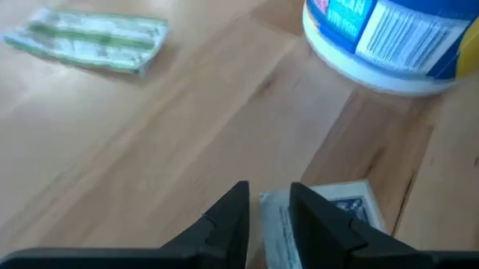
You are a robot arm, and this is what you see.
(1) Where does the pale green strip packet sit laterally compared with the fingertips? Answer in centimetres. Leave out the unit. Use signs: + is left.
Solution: 10.9
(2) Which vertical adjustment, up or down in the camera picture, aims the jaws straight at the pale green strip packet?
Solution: up
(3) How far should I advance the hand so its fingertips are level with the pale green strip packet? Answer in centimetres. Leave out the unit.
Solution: 7.9
